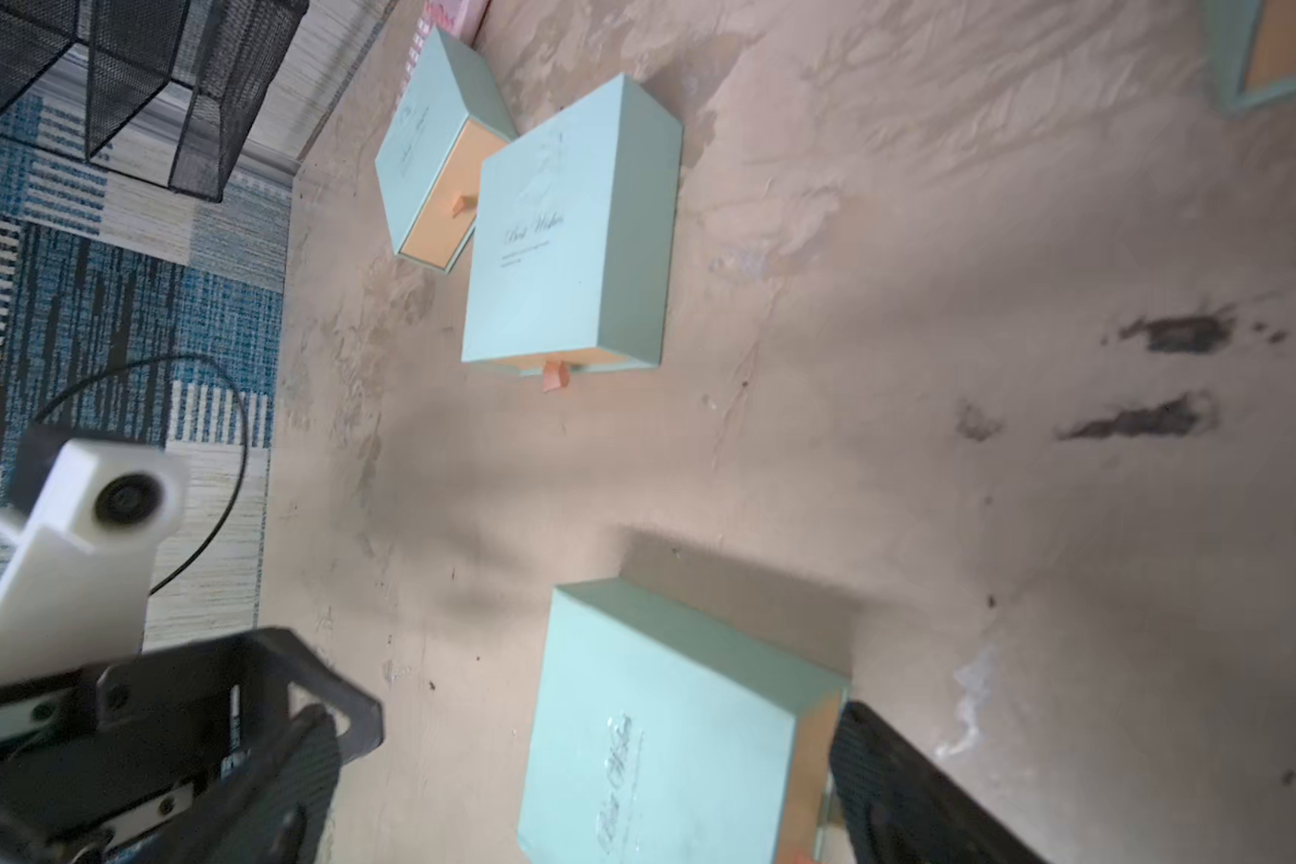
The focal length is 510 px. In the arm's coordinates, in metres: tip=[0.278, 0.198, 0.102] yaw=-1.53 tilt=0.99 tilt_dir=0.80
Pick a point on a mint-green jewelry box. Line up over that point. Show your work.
Mint-green jewelry box: pixel (452, 124)
Going straight down, the gripper lands at: (739, 690)
Error right in the picture ≈ -0.149 m
Error up in the picture ≈ 0.245 m
Picture right, in the arm's axes = (cos(yaw), sin(yaw)) = (cos(-1.53), sin(-1.53)) = (0.041, -0.999)
Picture up, in the arm's axes = (-sin(yaw), cos(yaw)) = (0.999, 0.041)
Move = error right × picture right + error up × picture up = -0.149 × (0.041, -0.999) + 0.245 × (0.999, 0.041) = (0.239, 0.159) m
New position = tip + move = (0.278, 0.198) + (0.239, 0.159) = (0.517, 0.357) m
Distance to move = √(0.239² + 0.159²) = 0.287 m
Lined up already (within 0.02 m)? 0.287 ≥ 0.02, so no
